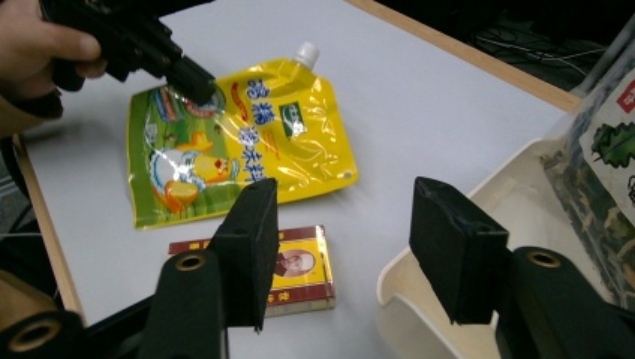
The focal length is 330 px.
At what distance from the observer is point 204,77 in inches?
11.44

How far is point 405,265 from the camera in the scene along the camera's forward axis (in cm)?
21.2

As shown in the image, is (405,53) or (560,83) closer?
(405,53)

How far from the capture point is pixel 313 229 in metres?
0.256

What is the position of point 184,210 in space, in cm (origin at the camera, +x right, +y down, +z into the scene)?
(-11.7, 2.7, 28.8)

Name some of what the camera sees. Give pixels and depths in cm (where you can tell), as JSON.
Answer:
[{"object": "small yellow-and-brown box", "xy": [300, 272], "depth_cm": 23.3}, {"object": "tray", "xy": [450, 329]}, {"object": "pouch", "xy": [247, 141], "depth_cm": 30.3}]

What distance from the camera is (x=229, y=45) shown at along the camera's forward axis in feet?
1.553

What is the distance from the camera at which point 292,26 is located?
511 mm

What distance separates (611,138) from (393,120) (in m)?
0.201

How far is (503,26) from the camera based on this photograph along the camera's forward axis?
6.165 ft

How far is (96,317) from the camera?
0.236 m

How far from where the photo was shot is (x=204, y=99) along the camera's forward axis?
0.971 feet

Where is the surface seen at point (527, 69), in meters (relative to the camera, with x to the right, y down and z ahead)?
(1.054, -0.551, 1.614)

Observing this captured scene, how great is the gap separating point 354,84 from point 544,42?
1920 millimetres

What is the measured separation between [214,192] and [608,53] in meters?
1.735

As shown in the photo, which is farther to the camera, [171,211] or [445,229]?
[171,211]

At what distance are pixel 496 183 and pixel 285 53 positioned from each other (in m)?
0.328

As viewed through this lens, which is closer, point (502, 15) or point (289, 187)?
point (289, 187)
